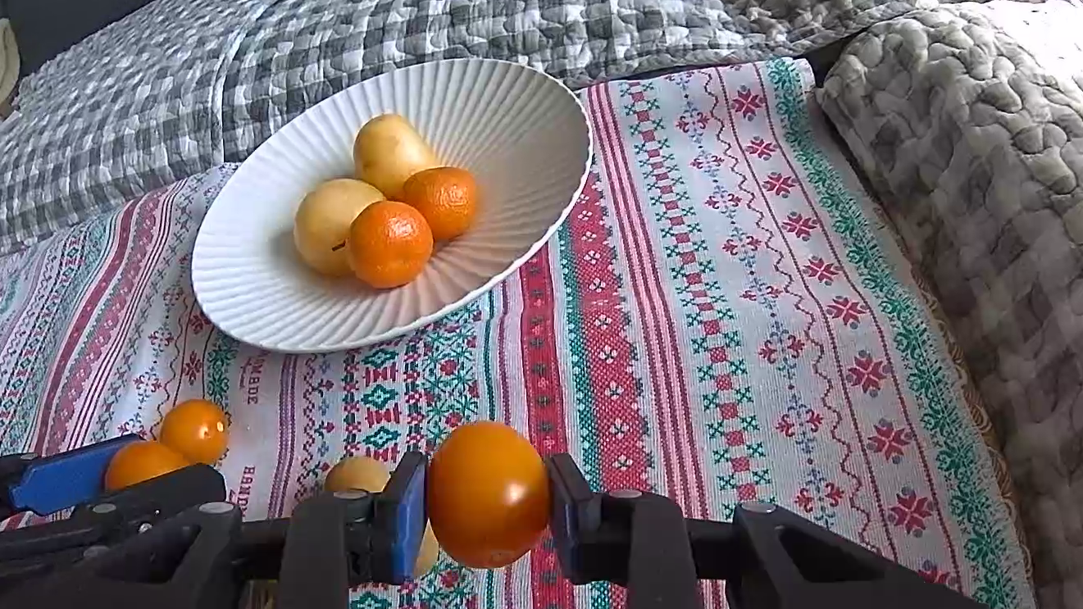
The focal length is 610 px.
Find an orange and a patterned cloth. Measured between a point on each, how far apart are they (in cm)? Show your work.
Orange: pixel (389, 245), depth ≈ 25.0 cm
Patterned cloth: pixel (998, 163), depth ≈ 17.9 cm
Difference across the image ≈ 25.4 cm
Depth difference = 25.0 - 17.9 = 7.1 cm
Distance = sqrt(difference across the image^2 + depth difference^2) = sqrt(25.4^2 + 7.1^2) = 26.4 cm
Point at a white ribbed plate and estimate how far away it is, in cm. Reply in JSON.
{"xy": [507, 123], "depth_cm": 31.0}
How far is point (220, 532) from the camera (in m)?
0.080
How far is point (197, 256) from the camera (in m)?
0.290
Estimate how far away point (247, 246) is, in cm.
30.5
